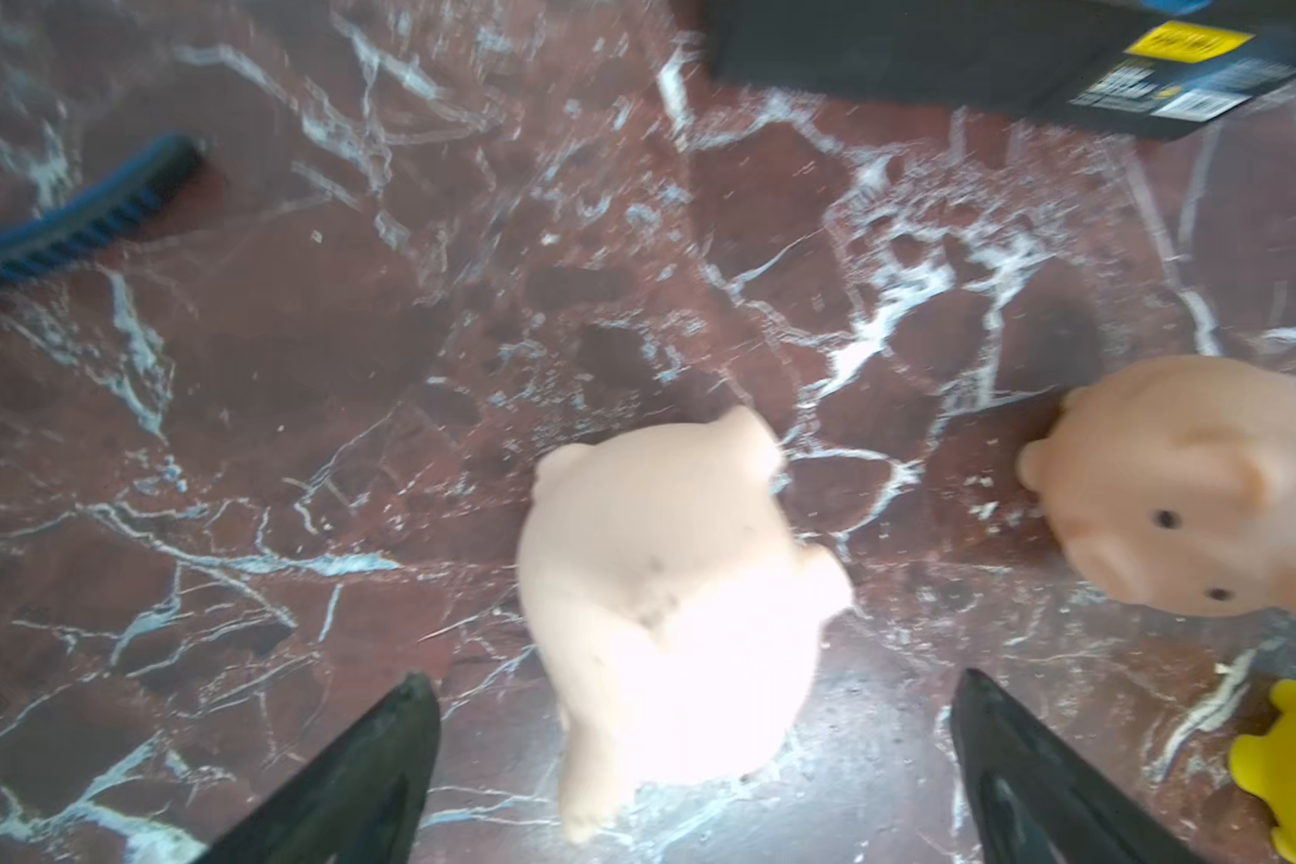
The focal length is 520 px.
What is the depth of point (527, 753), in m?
0.23
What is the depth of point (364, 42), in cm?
24.9
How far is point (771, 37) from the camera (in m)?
0.25
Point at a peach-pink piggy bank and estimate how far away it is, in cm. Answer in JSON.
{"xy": [1190, 469], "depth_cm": 21.1}
